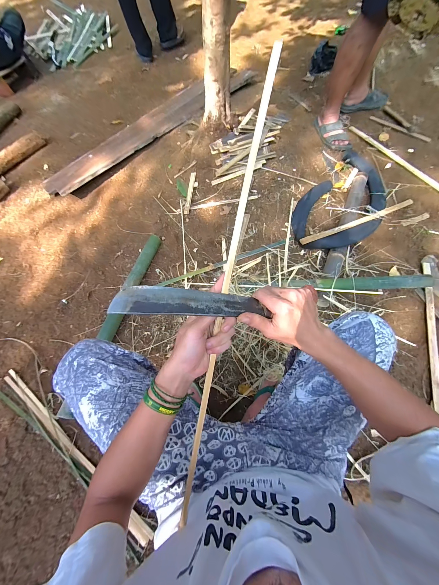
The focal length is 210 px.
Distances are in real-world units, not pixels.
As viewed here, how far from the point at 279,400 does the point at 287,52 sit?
2.514 metres

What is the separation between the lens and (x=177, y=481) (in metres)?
0.400

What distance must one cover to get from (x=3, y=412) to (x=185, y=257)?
0.884 metres

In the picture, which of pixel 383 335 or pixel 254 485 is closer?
pixel 254 485

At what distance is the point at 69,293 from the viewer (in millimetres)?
926

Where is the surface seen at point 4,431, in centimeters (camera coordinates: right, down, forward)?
(-75.6, 48.9, 73.7)

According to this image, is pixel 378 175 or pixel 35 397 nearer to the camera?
pixel 35 397

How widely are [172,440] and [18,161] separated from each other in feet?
5.914

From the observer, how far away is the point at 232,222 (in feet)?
3.176

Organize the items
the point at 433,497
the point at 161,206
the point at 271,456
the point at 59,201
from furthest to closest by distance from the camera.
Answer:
the point at 59,201 → the point at 161,206 → the point at 271,456 → the point at 433,497

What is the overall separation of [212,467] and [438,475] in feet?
1.133

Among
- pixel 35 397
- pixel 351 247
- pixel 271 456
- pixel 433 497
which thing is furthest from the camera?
pixel 351 247

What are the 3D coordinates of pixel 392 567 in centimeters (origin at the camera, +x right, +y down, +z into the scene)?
(13.7, 21.8, 16.5)

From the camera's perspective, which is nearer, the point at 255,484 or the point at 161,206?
the point at 255,484

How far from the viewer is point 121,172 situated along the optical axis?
1.181 metres

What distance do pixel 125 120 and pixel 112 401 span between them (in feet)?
5.840

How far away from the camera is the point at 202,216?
99.0 centimetres

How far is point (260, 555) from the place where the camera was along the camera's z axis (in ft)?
0.655

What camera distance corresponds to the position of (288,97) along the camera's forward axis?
133.6 cm

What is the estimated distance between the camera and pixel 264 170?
101.9cm

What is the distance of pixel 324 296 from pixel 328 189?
0.594 m

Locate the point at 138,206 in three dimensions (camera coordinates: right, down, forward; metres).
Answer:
(-0.418, -0.446, 1.081)

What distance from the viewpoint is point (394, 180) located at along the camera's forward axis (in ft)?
3.581
